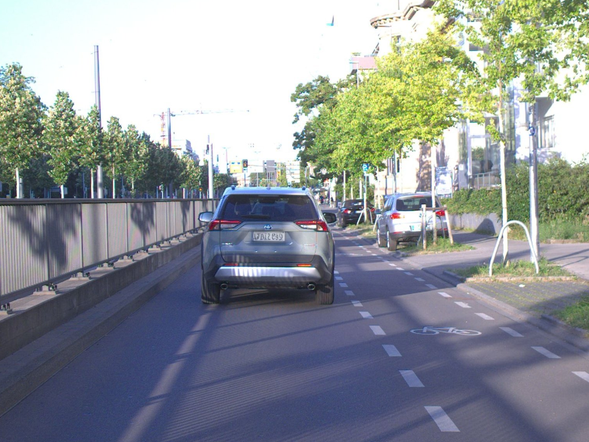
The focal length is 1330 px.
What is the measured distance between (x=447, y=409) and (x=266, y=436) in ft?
5.68

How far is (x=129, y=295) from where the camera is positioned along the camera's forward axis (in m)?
18.1

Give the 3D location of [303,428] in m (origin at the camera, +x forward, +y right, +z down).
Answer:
(8.75, 0.06, 1.36)

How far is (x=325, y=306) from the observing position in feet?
59.8

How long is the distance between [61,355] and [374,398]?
9.43 ft

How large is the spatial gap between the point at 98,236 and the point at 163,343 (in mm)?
3827

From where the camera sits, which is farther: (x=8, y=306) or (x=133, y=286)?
(x=133, y=286)

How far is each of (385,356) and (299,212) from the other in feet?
18.1

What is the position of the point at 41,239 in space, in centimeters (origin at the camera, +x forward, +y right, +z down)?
(1337, -253, 18)

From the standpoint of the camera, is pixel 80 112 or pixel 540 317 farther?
pixel 80 112

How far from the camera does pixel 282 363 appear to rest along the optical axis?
12.1m

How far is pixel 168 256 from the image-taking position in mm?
24717

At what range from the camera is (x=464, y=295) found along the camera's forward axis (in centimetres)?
2113

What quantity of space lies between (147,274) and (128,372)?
987 centimetres

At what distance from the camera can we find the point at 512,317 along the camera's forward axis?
17019 mm

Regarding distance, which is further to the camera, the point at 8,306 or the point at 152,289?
the point at 152,289

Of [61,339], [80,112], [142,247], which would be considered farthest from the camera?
[80,112]

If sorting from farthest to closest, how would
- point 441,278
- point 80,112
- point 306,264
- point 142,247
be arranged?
point 80,112 → point 441,278 → point 142,247 → point 306,264

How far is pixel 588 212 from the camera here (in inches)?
1512

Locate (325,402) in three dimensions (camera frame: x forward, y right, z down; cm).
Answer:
(979, 23, 132)

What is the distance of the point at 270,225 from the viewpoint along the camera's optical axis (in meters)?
17.4

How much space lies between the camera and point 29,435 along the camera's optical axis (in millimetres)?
8406

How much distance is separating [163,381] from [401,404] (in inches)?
87.6
